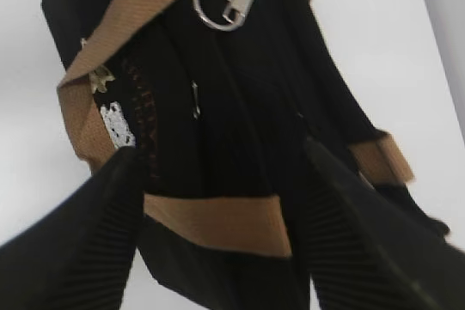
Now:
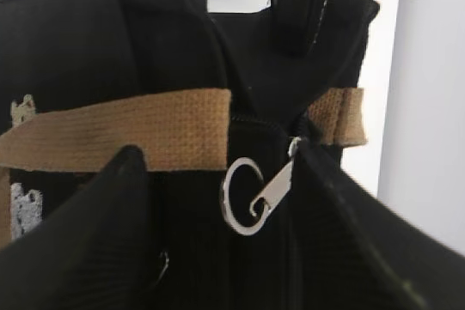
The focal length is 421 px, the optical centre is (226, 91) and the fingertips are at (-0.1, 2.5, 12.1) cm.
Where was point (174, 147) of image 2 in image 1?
out of view
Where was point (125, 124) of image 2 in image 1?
[126, 1]
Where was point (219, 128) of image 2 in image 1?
out of view
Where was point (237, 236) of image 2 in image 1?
[219, 31]
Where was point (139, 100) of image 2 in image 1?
out of view
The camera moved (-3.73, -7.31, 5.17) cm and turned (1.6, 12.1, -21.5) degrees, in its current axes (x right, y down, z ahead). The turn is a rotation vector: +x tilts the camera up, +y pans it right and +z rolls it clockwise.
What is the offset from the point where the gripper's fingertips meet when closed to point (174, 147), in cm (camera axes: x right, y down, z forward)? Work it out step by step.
Same point in image 1: out of view, so can't triangulate
Estimated depth ~ 13.3 cm
Right of the camera = (x - centre x) * depth / focal length = (174 - 226) * 13.3 / 421 = -1.6 cm
Down from the camera = (y - centre y) * depth / focal length = (147 - 91) * 13.3 / 421 = 1.8 cm
From the fingertips = (right, down, depth) - fingertips = (-1.6, 1.8, 13.3) - (-0.1, 2.5, 12.1) = (-1.5, -0.7, 1.2) cm
Would the fingertips close on that exact spot? maybe
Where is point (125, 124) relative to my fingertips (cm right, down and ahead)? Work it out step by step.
Same point in image 1: (126, 1)
Lens distortion: small
Without the rotation = (126, 1) rotated by (-1.6, -12.1, 21.5) degrees = (71, -42)
Shift in y = -42 - 124 = -166 px
Pixels from centre = -42 - 91 = -133 px
Depth = (focal length * move down - pixels from centre * move ahead) / shift = (421 * (-7.31) - (-133) * 5.17) / (-166) = (-3077.51 - (-687.61)) / (-166) = -2389.9 / (-166) = 14.4 cm
Right of the camera = (x - centre x) * depth / focal length = (125 - 226) * 14.4 / 421 = -3.5 cm
Down from the camera = (y - centre y) * depth / focal length = (124 - 91) * 14.4 / 421 = 1.1 cm
From the fingertips = (right, down, depth) - fingertips = (-3.5, 1.1, 14.4) - (-0.1, 2.5, 12.1) = (-3.4, -1.4, 2.3) cm
Would the fingertips close on that exact spot? no
